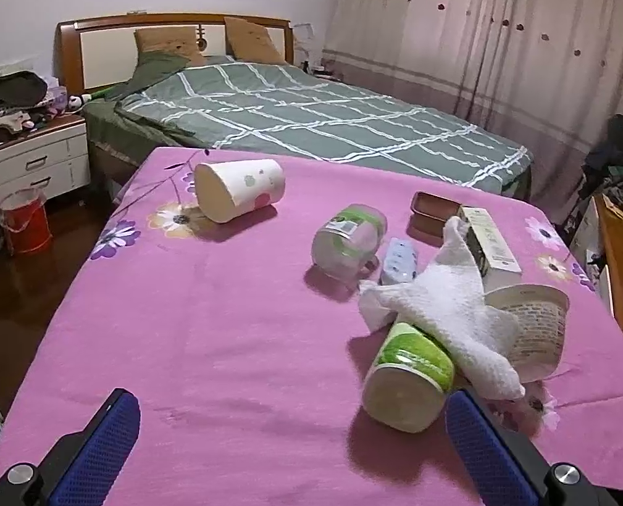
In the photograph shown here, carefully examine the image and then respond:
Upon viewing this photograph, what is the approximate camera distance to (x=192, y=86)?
1.816 metres

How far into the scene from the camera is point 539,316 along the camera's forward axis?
233mm

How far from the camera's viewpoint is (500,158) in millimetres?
1605

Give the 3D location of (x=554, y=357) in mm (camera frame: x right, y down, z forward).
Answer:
(179, 71, 228)

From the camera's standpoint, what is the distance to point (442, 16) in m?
2.629

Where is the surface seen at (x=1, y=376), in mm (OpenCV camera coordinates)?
(-1029, 386, 900)

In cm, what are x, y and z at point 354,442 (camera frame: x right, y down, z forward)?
(2.8, 11.6, 21.3)

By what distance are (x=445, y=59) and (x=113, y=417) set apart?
339.4cm

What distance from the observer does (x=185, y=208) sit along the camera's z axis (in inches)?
16.42

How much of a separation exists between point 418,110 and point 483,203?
1963 millimetres

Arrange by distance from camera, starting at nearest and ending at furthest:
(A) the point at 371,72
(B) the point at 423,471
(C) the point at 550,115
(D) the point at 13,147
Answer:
(B) the point at 423,471, (D) the point at 13,147, (C) the point at 550,115, (A) the point at 371,72

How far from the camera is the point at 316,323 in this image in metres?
0.297

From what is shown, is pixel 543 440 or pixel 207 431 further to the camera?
pixel 543 440

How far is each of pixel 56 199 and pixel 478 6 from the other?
332.7 cm

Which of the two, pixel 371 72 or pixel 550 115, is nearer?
pixel 550 115

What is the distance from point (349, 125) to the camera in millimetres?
1592

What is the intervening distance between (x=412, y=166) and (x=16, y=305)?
5.174 ft

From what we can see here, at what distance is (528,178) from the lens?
75.32 inches

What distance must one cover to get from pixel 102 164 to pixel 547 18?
3.231 meters

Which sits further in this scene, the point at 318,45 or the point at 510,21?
the point at 318,45

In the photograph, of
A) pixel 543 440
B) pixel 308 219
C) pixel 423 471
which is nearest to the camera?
pixel 423 471

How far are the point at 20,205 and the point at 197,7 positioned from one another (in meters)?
1.769

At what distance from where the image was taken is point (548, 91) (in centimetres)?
235.5
